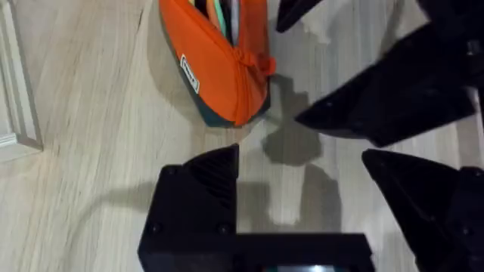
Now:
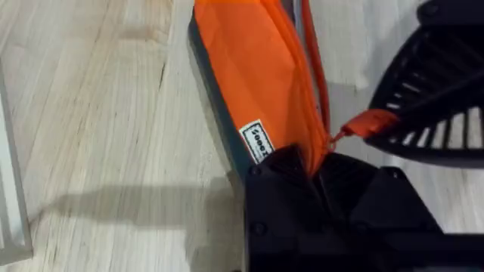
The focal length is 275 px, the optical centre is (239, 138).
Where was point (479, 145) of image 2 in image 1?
hidden
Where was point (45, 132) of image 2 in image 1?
[49, 63]
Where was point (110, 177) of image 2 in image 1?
[98, 96]
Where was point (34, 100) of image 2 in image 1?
[40, 39]
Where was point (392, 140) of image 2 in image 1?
moved
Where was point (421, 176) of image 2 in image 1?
hidden
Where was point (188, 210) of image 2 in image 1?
[159, 122]
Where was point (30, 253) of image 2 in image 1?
[41, 147]
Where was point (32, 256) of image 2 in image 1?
[42, 150]
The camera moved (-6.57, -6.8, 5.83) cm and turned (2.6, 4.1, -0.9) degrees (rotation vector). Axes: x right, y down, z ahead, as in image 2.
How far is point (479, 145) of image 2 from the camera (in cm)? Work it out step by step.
Same point in image 1: hidden, so can't triangulate
Depth by eye ≈ 33.4 cm
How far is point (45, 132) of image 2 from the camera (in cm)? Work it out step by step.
Same point in image 1: (49, 63)
Lens distortion: small
With the camera's turn undone = (49, 63) rotated by (-2.6, -4.1, 0.9) degrees = (22, 69)
Parallax in y = 69 - 132 = -63 px
Pixels from centre = 69 - 138 = -69 px
Depth = (focal length · move down - pixels from centre · move ahead) / parallax = (275 · (-6.8) - (-69) · 5.83) / (-63) = (-1870 - (-402.27)) / (-63) = -1467.73 / (-63) = 23.3 cm
